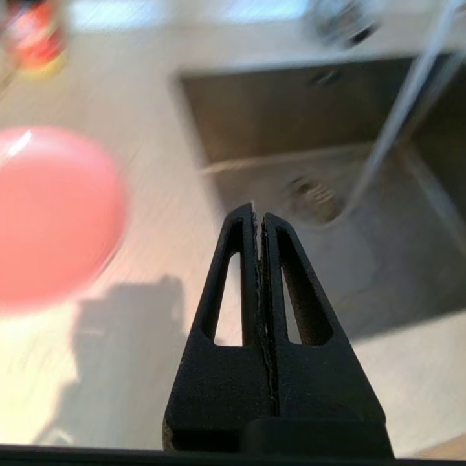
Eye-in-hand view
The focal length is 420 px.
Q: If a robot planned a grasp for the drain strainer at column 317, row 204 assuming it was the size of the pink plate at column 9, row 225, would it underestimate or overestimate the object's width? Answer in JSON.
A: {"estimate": "overestimate"}
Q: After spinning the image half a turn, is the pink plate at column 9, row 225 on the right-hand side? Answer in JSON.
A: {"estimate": "yes"}
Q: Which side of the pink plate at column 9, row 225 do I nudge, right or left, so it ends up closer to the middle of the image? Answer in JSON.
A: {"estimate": "left"}
